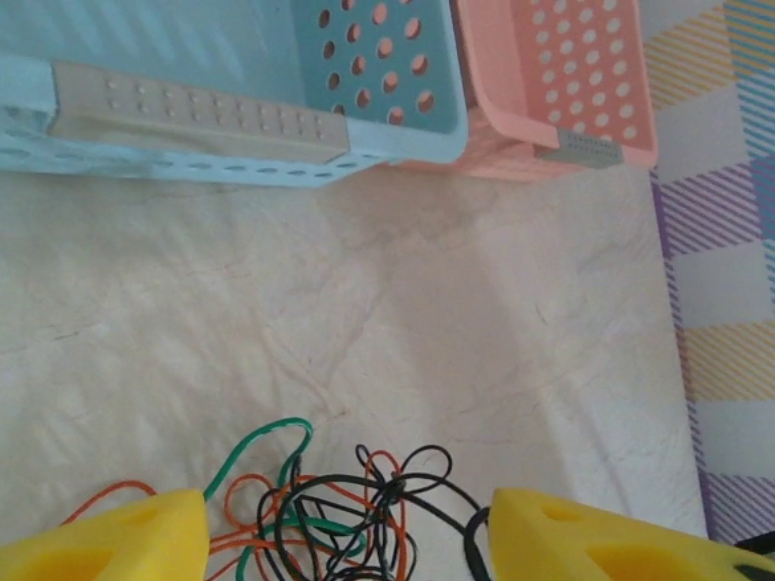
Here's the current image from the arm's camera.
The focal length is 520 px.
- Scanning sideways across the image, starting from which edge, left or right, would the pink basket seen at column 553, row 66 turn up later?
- Left.
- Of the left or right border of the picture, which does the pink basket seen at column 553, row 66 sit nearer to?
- Right.
